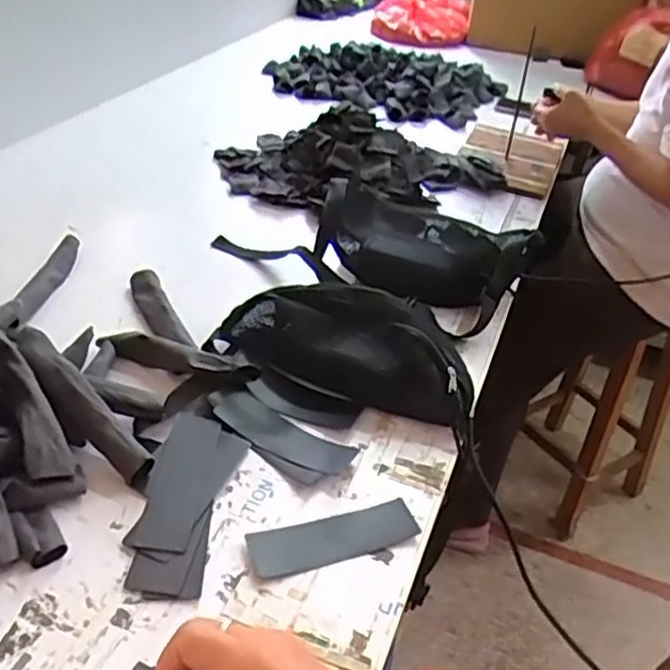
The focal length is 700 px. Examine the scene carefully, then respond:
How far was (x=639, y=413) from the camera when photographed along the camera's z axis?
202.6 centimetres

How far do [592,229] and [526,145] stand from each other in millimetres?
215

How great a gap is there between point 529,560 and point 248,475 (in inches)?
43.53

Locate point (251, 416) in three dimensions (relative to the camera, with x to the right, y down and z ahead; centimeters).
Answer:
(-8.5, 8.3, 71.3)

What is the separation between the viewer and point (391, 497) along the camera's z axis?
65.3 centimetres

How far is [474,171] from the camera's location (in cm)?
123.9

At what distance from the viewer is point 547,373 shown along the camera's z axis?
1.42 m

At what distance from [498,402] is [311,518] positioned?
0.91m

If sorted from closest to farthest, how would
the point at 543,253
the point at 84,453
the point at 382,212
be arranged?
the point at 84,453 → the point at 382,212 → the point at 543,253

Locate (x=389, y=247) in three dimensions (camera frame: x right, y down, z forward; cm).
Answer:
(7.3, -11.9, 94.5)

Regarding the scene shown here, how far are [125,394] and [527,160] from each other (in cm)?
92.2

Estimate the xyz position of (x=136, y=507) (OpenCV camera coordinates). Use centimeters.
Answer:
(-17.3, 15.0, 61.1)

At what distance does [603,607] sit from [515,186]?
3.013 ft

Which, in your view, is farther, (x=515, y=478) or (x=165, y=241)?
(x=515, y=478)

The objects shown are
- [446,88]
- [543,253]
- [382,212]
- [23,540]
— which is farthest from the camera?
[446,88]

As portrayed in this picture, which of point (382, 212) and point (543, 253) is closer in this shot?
point (382, 212)

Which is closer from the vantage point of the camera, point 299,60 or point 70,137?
point 70,137

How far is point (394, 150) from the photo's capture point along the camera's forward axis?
1.12m

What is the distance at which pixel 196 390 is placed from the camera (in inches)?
28.23

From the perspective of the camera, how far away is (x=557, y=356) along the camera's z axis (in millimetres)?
1372

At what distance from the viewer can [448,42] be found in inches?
71.92

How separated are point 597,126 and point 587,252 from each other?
0.22 m

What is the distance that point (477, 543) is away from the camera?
1.56 m
